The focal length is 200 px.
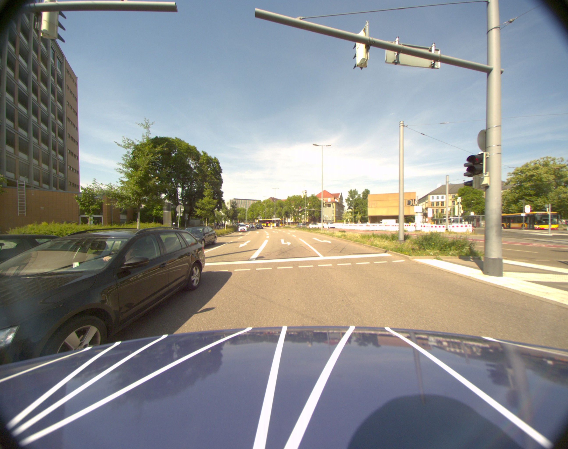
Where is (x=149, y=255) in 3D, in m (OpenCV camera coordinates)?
(-2.33, 0.49, 3.44)

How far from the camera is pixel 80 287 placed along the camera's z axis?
235 centimetres

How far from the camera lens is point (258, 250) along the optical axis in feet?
38.8

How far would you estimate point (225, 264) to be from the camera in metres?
8.24

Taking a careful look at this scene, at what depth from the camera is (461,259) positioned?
25.4ft

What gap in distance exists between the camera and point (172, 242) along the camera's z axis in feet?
14.1

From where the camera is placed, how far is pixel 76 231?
59.2 feet

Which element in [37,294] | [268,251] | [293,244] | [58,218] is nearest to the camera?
[37,294]

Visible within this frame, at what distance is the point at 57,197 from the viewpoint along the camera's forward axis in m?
22.4

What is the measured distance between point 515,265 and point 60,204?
37.3 metres

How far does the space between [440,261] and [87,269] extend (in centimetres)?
1007

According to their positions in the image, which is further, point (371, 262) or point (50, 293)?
point (371, 262)

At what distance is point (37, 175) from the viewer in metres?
33.8

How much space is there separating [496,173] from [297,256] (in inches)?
278

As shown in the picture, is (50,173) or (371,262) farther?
(50,173)

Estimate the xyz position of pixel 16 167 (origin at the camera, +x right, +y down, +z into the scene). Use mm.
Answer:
(-38862, -8508, 28902)

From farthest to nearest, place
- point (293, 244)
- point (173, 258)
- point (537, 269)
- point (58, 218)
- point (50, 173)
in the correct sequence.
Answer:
point (50, 173), point (58, 218), point (293, 244), point (537, 269), point (173, 258)

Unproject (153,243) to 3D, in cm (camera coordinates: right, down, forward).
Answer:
(-240, 31, 364)

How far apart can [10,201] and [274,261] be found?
30363mm

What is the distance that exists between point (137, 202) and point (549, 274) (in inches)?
687

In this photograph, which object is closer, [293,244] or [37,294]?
[37,294]

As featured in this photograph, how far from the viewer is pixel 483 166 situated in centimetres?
497

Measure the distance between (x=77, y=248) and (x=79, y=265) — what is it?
2.60 ft
